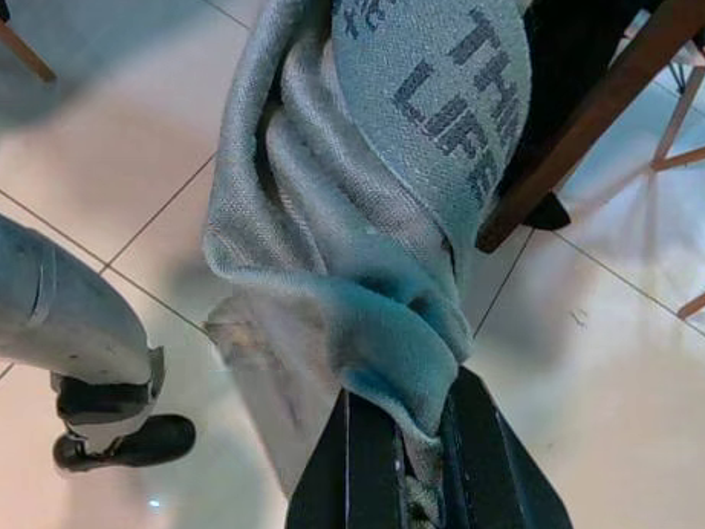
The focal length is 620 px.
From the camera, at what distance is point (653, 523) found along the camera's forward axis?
3.003 ft

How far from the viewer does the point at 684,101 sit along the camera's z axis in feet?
3.560

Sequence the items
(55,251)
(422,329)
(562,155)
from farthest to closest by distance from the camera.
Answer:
(562,155) → (55,251) → (422,329)

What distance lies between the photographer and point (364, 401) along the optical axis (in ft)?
0.276

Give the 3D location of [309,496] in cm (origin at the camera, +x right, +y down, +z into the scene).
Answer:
(-0.5, 2.9, 7.6)

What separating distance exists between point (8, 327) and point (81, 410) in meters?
0.163

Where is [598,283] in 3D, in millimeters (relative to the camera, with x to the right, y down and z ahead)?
(429, 33, 1068)

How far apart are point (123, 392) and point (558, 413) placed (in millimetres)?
676

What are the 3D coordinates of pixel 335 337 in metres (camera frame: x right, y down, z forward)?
(-0.002, 0.010, 0.088)

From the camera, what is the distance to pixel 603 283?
107.0 cm

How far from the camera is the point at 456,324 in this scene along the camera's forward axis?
102 mm

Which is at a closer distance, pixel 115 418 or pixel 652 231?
pixel 115 418

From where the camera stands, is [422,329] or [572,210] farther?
[572,210]

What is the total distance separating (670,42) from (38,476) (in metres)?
0.944

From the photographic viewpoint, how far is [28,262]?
1.304ft

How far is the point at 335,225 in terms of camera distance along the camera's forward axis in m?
0.102

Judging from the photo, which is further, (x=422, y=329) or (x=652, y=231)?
(x=652, y=231)

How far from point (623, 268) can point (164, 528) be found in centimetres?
85.9

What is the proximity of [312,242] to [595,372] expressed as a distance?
38.92 inches

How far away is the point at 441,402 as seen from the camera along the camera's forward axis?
3.16 inches

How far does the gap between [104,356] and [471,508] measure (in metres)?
0.489

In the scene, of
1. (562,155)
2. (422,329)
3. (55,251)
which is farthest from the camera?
(562,155)

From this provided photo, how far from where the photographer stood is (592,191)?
3.754 ft
